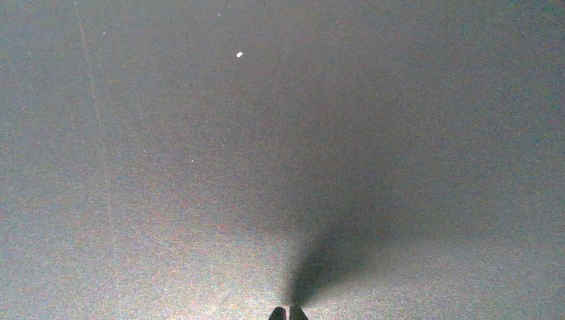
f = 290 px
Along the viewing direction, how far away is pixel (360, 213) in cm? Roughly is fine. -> around 11 cm
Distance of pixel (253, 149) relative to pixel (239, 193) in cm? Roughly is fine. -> around 2 cm
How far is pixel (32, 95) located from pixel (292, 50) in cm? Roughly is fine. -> around 12 cm
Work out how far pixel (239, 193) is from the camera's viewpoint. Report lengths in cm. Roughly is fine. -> around 12 cm
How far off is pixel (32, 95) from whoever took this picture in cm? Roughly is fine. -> around 13 cm
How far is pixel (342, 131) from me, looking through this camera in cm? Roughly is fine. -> around 11 cm
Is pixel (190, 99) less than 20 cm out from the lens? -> yes
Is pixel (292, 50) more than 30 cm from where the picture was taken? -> no
